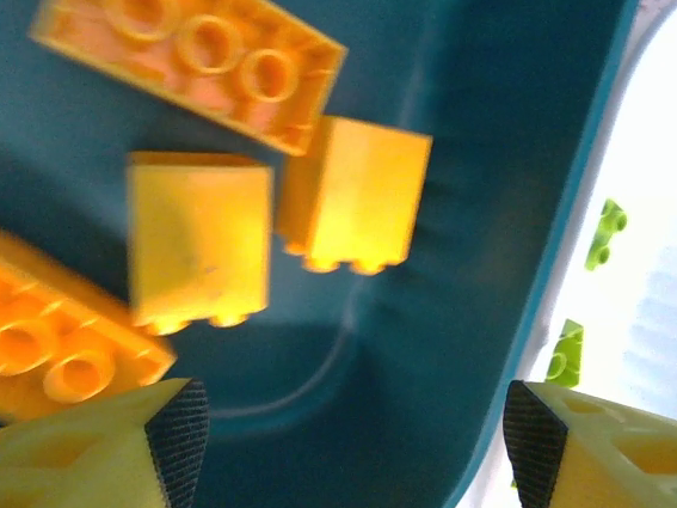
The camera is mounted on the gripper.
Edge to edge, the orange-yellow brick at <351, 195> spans 41 millimetres.
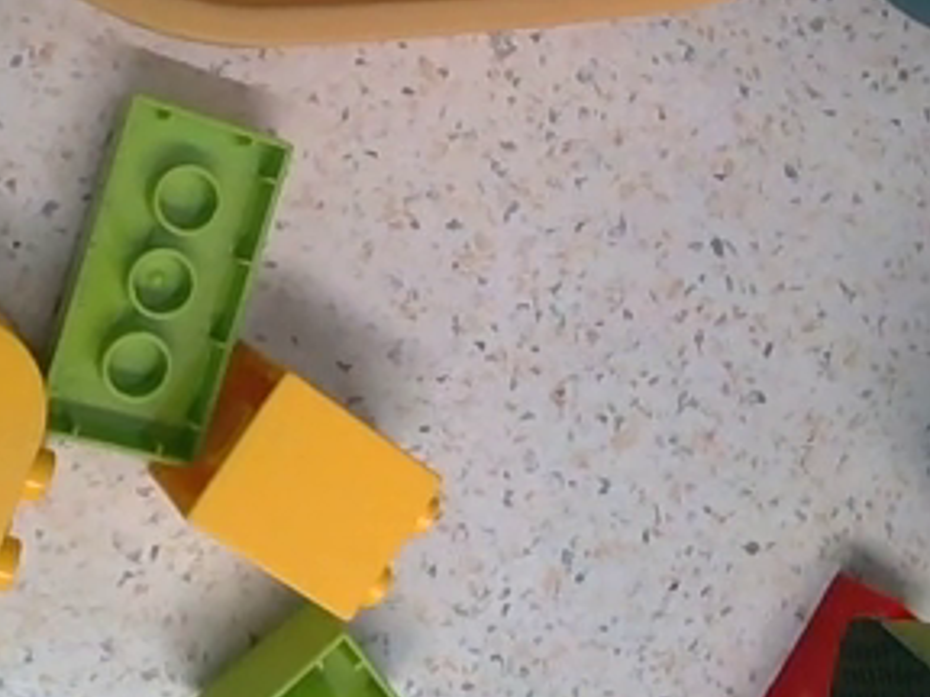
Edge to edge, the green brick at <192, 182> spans 32 millimetres.
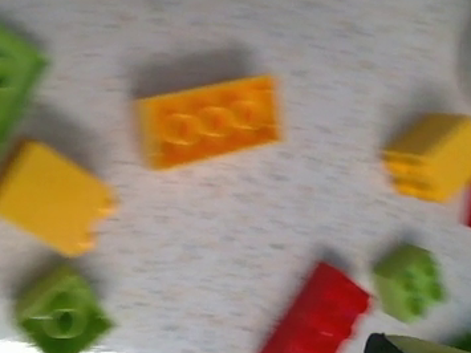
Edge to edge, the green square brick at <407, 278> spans 36 millimetres.
